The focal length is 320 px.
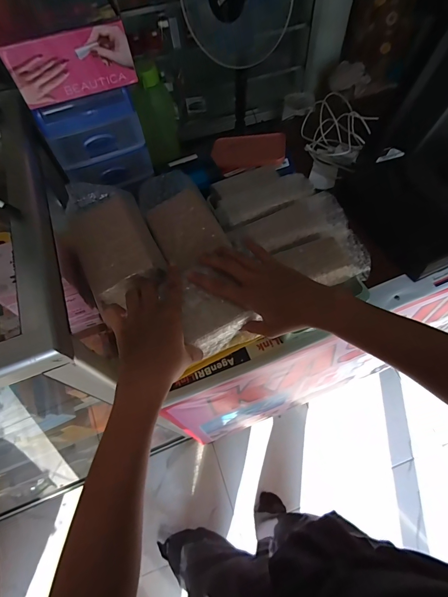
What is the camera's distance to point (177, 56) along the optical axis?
5.046 feet

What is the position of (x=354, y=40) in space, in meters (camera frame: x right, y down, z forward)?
(0.761, -1.509, 1.878)

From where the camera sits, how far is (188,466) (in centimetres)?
114.4

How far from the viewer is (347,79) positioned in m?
1.80

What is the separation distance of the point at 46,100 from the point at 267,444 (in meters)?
1.17

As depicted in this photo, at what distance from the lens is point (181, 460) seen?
1.16 meters

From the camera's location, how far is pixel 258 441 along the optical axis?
1.20 metres

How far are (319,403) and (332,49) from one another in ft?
6.26

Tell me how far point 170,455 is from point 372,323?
1.05 m

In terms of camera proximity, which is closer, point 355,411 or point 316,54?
point 355,411

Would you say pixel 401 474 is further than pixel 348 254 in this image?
Yes

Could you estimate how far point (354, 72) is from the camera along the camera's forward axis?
1799 millimetres

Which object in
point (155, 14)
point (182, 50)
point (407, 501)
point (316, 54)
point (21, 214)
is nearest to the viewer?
point (21, 214)

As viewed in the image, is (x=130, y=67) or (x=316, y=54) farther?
(x=316, y=54)

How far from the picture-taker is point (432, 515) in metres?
1.04

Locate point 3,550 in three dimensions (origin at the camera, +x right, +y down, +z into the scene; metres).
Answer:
(-0.744, 0.852, 1.084)

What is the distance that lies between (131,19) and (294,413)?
1784 mm

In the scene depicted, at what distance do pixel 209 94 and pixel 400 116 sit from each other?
1546mm

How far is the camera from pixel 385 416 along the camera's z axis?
1.16 meters

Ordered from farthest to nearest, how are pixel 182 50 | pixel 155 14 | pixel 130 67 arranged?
pixel 182 50
pixel 155 14
pixel 130 67

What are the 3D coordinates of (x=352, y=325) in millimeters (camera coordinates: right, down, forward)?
(137, 29, 341)

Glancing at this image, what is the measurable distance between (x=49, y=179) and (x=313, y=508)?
1.22 metres

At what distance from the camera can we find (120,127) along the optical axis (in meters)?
0.46
